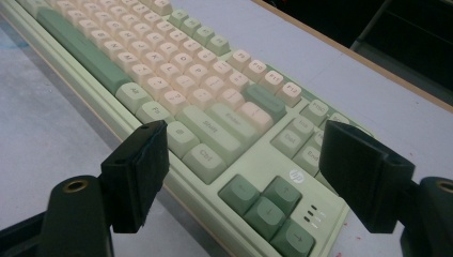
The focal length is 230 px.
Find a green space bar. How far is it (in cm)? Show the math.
Location: (93, 59)
Edges: (74, 57), (90, 40)
Apparent size = √((90 - 74)² + (57 - 40)²) = 23 px
Real size ≈ 1.8 cm
Distance = focal length · real size / apparent size = 230 · 1.8 / 23 = 18.0 cm
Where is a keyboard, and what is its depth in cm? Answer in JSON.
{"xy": [146, 63], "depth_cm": 19.0}
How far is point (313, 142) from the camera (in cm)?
17.0
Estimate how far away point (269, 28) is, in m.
0.382
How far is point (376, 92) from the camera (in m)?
0.325
